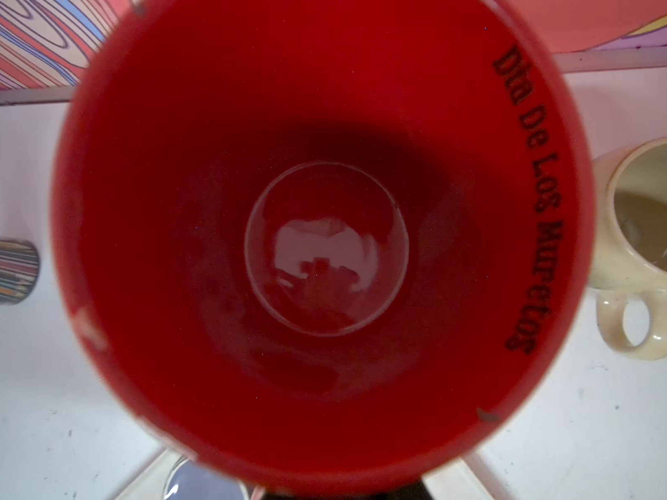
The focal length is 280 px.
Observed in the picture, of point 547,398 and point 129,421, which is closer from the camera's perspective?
point 547,398

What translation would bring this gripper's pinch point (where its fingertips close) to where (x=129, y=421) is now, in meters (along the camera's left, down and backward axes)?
(0.234, 0.134, -0.231)

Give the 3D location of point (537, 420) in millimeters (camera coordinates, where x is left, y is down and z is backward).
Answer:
(-174, 136, -235)

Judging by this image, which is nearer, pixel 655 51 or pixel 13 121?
pixel 655 51

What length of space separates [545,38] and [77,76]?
0.613 m

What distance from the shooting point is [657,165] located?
0.616 ft

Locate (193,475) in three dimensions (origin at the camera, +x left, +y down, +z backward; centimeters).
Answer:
(10.2, 15.5, -20.7)

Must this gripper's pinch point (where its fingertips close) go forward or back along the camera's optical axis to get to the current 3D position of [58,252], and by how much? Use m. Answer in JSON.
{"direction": "back", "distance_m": 0.040}

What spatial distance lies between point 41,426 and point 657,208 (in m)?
0.673

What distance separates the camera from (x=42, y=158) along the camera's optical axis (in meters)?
0.418

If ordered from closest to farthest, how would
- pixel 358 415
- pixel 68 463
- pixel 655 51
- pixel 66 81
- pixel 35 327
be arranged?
pixel 358 415 < pixel 655 51 < pixel 68 463 < pixel 35 327 < pixel 66 81

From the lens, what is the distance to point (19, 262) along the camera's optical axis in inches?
14.60

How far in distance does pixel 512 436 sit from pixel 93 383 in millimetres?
455

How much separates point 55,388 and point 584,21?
693mm

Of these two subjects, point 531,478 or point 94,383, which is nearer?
point 531,478

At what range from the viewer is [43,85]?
0.454 meters

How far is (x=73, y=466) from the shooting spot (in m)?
0.335

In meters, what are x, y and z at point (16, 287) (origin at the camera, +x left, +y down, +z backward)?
(0.409, 0.045, -0.369)

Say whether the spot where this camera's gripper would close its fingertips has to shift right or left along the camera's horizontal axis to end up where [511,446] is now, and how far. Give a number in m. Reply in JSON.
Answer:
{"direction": "right", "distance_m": 0.152}

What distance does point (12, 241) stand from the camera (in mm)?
380

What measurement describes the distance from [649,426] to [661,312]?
4.72 inches

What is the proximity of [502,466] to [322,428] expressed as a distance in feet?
0.851

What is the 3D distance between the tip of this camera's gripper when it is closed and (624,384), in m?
0.276

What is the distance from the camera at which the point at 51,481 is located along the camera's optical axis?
0.339 meters

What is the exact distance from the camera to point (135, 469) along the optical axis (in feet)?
1.032

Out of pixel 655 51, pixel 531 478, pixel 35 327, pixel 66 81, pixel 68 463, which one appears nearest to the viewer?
pixel 531 478

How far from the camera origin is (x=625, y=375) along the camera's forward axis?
0.738 feet
